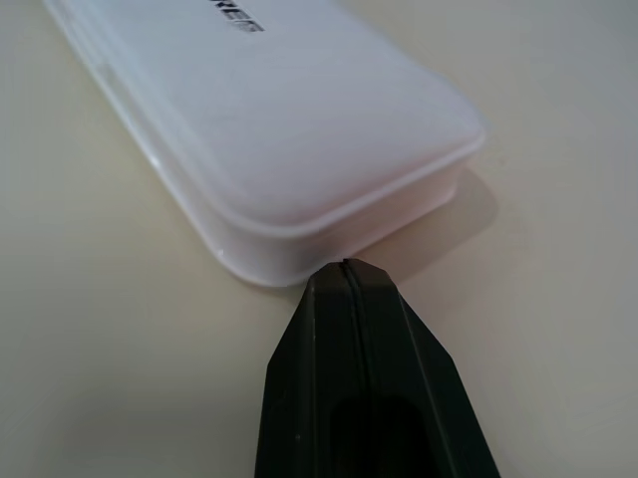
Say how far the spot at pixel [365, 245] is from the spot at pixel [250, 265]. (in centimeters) 3 cm.
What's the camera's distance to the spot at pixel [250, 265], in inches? 4 in.
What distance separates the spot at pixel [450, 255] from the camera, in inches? 5 in.
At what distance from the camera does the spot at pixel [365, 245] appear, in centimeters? 11 cm.
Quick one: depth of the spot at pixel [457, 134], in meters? 0.10 m.
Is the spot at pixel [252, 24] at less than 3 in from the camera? No.
